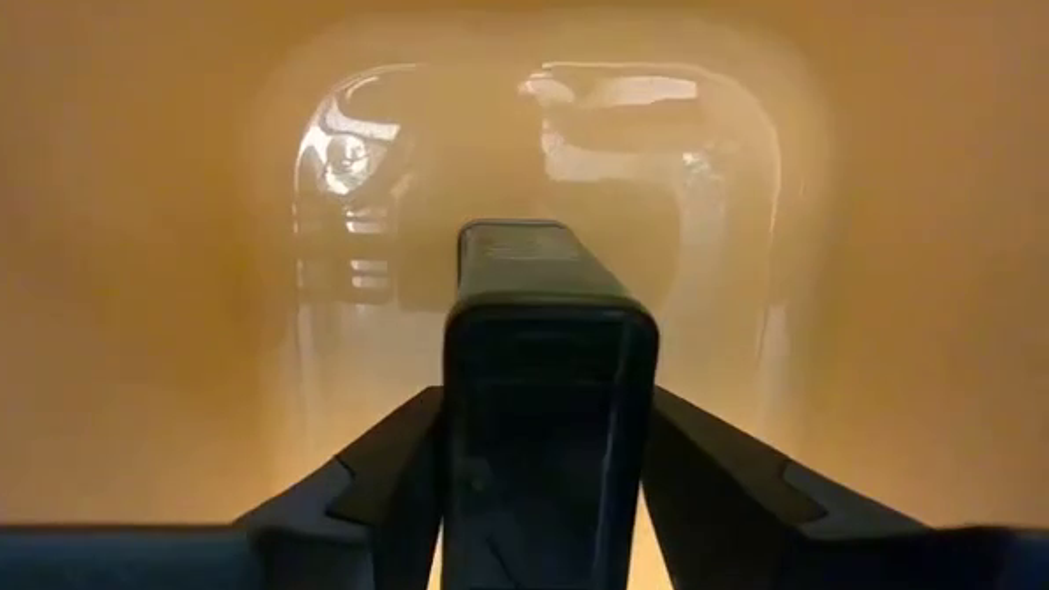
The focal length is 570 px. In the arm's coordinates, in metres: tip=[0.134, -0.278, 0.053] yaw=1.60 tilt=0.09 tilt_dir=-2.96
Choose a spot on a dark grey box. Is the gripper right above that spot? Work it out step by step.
Dark grey box: at (542, 413)
Where the gripper would land: (542, 405)
Error right in the image ≈ -0.002 m
Error up in the image ≈ 0.010 m
Image right, in the arm's axes = (cos(yaw), sin(yaw)) = (cos(1.60), sin(1.60)) = (-0.029, 1.000)
Image up, in the arm's axes = (-sin(yaw), cos(yaw)) = (-1.000, -0.029)
Move = error right * image right + error up * image up = -0.002 * (-0.029, 1.000) + 0.010 * (-1.000, -0.029) = (-0.010, -0.002) m
Target = tip + move = (0.134, -0.278) + (-0.010, -0.002) = (0.124, -0.280) m
Length of the move = sqrt((-0.010)^2 + (-0.002)^2) = 0.010 m
Lined up (within 0.02 m)? 0.010 < 0.02, so yes
